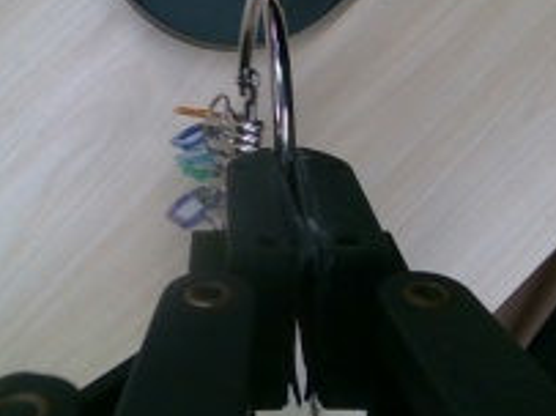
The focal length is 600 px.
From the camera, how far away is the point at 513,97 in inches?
14.30

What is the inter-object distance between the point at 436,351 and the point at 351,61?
11.68 inches

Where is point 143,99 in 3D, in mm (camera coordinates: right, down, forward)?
(-75, -61, 325)

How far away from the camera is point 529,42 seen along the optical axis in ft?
1.18

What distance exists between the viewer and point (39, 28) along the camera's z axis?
310 mm

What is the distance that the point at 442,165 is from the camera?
0.36 metres

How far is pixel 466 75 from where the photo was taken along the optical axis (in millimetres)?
356

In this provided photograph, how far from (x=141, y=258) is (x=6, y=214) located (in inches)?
3.09

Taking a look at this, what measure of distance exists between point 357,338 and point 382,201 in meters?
0.28

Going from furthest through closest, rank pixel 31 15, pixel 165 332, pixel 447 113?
pixel 447 113 → pixel 31 15 → pixel 165 332

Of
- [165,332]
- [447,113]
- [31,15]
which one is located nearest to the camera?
[165,332]

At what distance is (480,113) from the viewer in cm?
36.1

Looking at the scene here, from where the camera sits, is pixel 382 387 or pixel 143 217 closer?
pixel 382 387

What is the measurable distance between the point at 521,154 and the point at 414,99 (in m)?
0.07

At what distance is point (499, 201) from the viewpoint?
37.0 cm

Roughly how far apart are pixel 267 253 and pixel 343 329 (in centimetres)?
1.5

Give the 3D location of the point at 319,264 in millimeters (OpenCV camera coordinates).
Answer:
(5, 7, 83)

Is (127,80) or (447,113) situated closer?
(127,80)

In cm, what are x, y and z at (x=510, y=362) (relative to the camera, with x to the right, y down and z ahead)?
(2.3, 1.6, 6.4)

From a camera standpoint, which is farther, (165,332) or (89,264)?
(89,264)

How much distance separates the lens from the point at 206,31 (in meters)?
0.33

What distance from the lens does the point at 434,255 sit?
36.8 cm

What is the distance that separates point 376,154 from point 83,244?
176mm
